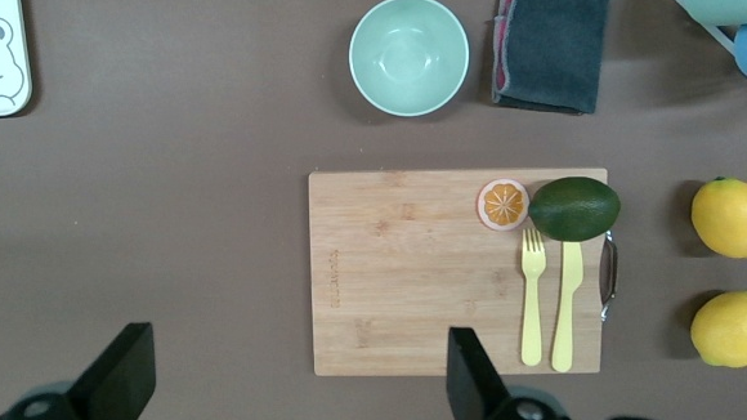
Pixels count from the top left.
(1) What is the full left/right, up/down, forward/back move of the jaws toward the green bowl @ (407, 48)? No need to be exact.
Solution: right: 9 cm; up: 13 cm; forward: 39 cm
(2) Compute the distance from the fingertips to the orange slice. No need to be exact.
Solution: about 43 cm
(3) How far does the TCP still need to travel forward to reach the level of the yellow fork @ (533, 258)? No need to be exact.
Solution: about 37 cm
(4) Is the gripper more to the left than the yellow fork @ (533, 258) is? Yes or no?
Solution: yes
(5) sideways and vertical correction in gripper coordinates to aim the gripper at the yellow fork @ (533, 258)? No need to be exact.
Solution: right: 23 cm; down: 10 cm
